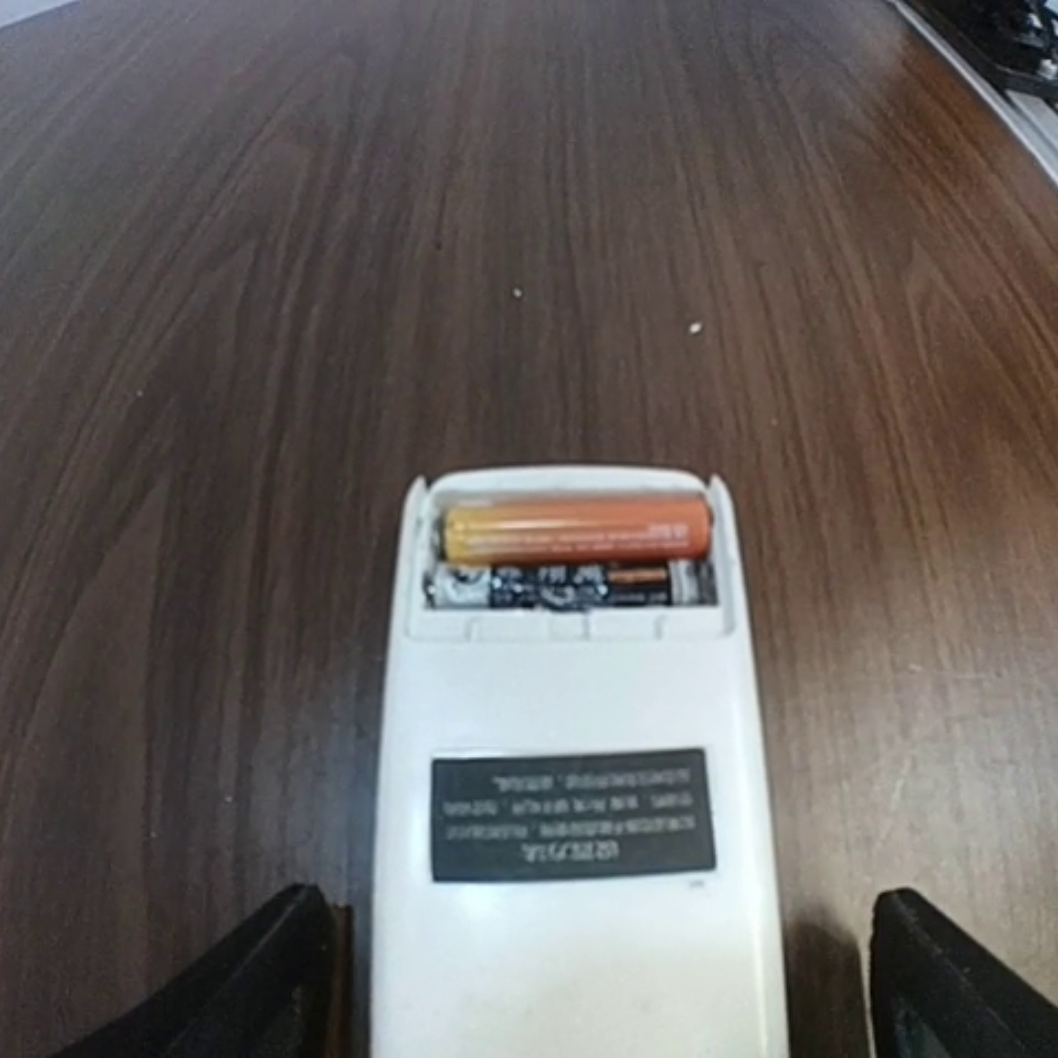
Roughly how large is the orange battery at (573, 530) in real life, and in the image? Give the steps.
Actual size ≈ 4.3 cm
Opposite edges: (444, 534), (709, 527)
Apparent size = √((709 - 444)² + (534 - 527)²) = 265 px
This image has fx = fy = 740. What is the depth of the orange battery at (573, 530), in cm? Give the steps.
Depth = focal length · actual size / apparent size = 740 · 4.3 / 265 = 12.0 cm
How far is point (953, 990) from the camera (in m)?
0.07
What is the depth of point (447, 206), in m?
0.19
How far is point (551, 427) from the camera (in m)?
0.15
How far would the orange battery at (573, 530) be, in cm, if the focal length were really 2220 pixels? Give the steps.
Depth = focal length · actual size / apparent size = 2220 · 4.3 / 265 = 36.0 cm
